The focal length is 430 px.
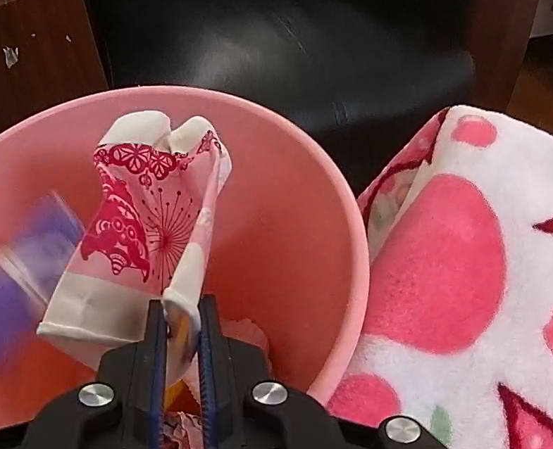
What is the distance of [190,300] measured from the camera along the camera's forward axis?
0.102 m

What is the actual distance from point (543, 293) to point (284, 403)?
0.171 meters

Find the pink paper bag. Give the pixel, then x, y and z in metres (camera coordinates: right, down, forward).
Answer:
[150,228], at (-0.040, 0.001, 0.133)

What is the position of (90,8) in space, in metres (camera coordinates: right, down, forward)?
(-0.189, -0.232, 0.390)

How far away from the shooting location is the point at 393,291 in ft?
0.605

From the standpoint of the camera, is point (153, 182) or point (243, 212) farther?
point (243, 212)

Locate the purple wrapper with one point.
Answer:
(9, 291)

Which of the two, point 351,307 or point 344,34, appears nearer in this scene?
point 351,307

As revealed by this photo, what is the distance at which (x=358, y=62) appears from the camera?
0.587 m

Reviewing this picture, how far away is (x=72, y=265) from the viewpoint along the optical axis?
0.111 m

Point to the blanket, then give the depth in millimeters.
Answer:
[530, 298], 186 millimeters

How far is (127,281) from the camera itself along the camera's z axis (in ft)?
0.387

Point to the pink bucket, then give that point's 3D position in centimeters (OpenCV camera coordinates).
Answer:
(347,242), at (2.9, 0.7, 17.3)

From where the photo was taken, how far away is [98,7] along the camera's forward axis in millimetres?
717

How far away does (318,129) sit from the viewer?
21.81 inches

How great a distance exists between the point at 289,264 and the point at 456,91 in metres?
0.508

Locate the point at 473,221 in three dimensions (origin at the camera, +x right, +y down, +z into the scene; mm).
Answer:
(100, 0, 204)

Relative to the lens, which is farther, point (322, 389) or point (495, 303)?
point (495, 303)

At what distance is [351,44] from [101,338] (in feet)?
2.008

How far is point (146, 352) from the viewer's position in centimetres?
9.0

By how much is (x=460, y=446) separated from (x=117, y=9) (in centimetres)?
83.3
